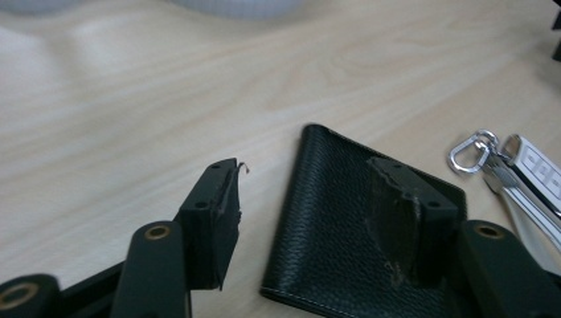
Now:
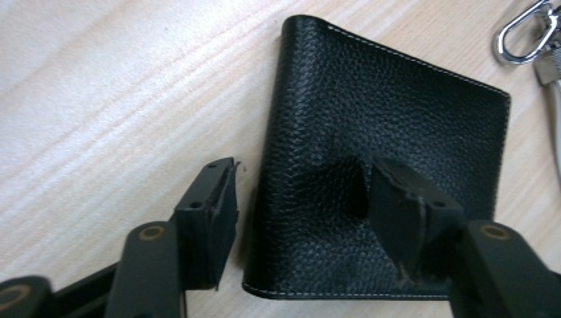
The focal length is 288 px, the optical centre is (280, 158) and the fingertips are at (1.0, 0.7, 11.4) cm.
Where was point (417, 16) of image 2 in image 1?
[390, 138]
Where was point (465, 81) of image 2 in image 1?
[432, 179]
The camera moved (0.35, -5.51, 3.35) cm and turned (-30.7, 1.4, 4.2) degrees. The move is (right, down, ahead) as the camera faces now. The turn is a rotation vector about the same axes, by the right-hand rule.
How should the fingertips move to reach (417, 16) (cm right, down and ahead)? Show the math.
Same point in image 1: (390, 138)
Lens distortion: small
Without the rotation = (390, 138) rotated by (30.7, -1.4, -4.2) degrees = (396, -50)
Shift in y = -50 - 16 = -66 px
Pixels from centre = -50 - 158 = -208 px
Depth = (focal length × move down - pixels from centre × move ahead) / shift = (288 × (-5.51) - (-208) × 3.35) / (-66) = (-1586.88 - (-696.8)) / (-66) = -890.08 / (-66) = 13.5 cm
Right of the camera = (x - centre x) × depth / focal length = (417 - 280) × 13.5 / 288 = 6.4 cm
Down from the camera = (y - centre y) × depth / focal length = (16 - 158) × 13.5 / 288 = -6.7 cm
From the fingertips = (right, down, depth) - fingertips = (6.4, -6.7, 13.5) - (1.0, 0.7, 11.4) = (5.4, -7.4, 2.1) cm
Between the fingers? no
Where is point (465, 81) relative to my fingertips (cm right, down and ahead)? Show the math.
Same point in image 1: (432, 179)
Lens distortion: small
Without the rotation = (432, 179) rotated by (30.7, -1.4, -4.2) degrees = (436, 2)
Shift in y = 2 - 81 = -79 px
Pixels from centre = 2 - 158 = -156 px
Depth = (focal length × move down - pixels from centre × move ahead) / shift = (288 × (-5.51) - (-156) × 3.35) / (-79) = (-1586.88 - (-522.6)) / (-79) = -1064.28 / (-79) = 13.5 cm
Right of the camera ≈ 8.8 cm
Down from the camera ≈ -3.7 cm
From the fingertips = (right, down, depth) - fingertips = (8.8, -3.7, 13.5) - (1.0, 0.7, 11.4) = (7.8, -4.4, 2.1) cm
Between the fingers? no
